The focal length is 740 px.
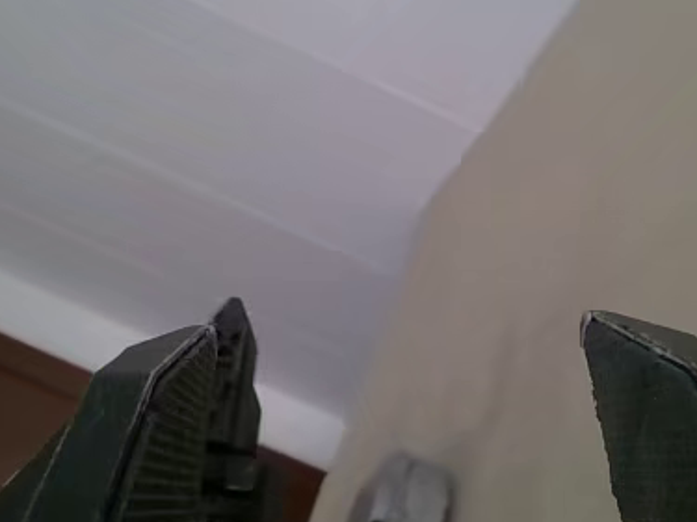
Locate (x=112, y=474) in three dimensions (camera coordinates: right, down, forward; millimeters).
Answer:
(-21, 19, 64)

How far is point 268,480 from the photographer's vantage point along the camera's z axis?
0.367 m

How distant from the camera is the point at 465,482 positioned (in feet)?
1.282

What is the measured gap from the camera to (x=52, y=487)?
63 mm

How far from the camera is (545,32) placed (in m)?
0.709

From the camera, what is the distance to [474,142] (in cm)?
83.4

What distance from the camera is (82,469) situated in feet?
0.211

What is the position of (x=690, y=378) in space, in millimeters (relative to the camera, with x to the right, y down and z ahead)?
(35, 12, 75)

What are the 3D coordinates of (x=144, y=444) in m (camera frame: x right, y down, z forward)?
(-0.020, 0.018, 0.069)

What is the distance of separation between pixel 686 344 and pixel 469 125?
2.553ft

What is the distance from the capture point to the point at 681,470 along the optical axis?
0.249ft

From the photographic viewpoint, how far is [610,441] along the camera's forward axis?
9.6cm

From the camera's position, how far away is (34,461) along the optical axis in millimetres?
66
